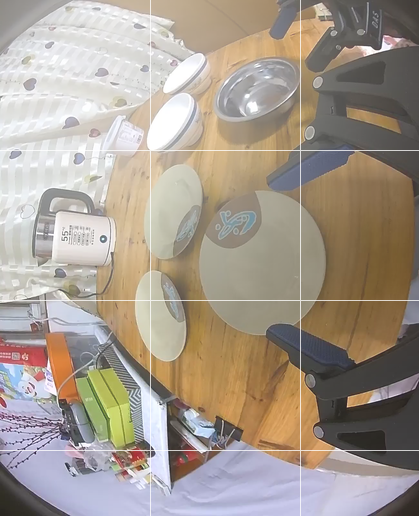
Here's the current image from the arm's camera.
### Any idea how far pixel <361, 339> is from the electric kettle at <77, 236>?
About 56.7 cm apart.

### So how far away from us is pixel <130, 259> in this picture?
That's 41.0 cm.

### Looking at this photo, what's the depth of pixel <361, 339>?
About 13.3 cm.

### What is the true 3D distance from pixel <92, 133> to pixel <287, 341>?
Just about 85.2 cm.

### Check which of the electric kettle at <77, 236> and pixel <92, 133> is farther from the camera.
The more distant is pixel <92, 133>.

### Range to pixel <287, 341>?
8.5 cm.

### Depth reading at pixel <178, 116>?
It's about 27.8 cm away.

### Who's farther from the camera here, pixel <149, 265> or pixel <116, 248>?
Looks like pixel <116, 248>.

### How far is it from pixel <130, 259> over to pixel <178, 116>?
approx 30.8 cm

